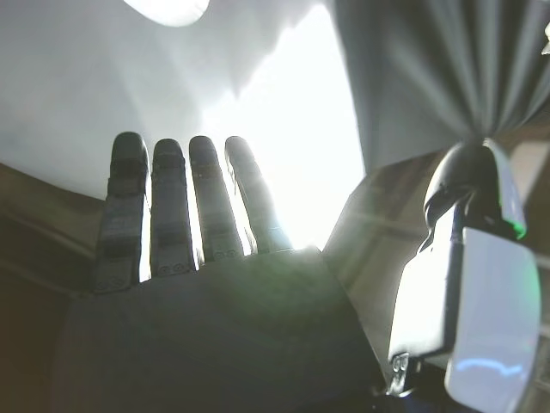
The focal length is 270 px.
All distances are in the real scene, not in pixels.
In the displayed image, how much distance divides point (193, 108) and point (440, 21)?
470mm

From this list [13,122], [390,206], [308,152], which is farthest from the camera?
[390,206]

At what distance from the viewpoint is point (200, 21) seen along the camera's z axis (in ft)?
1.05

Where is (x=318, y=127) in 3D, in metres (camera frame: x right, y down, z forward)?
(0.079, -0.168, 0.528)

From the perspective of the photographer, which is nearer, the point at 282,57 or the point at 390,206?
the point at 282,57

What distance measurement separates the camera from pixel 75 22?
0.25 metres

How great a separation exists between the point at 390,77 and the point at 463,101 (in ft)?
0.54

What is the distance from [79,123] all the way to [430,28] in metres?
0.59

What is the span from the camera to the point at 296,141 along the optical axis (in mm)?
500

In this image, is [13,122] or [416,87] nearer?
[13,122]

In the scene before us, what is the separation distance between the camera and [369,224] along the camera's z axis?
188.6 centimetres

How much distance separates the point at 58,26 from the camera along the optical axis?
24.7 centimetres

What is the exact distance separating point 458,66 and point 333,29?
0.27 meters

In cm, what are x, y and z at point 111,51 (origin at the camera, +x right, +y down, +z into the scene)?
(-17.6, -17.3, 27.8)

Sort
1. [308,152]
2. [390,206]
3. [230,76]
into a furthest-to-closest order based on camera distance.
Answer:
[390,206], [308,152], [230,76]

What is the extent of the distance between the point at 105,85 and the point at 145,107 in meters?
0.04

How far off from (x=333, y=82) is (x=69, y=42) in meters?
0.41

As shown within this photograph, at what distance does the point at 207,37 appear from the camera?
332 mm

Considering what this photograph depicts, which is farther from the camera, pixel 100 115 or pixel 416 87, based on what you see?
pixel 416 87

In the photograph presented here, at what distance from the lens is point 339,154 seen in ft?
1.96

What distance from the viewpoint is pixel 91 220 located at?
0.32m

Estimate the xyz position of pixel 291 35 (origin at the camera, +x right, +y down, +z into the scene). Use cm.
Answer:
(2.2, -27.4, 41.0)

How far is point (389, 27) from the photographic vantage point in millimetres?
500
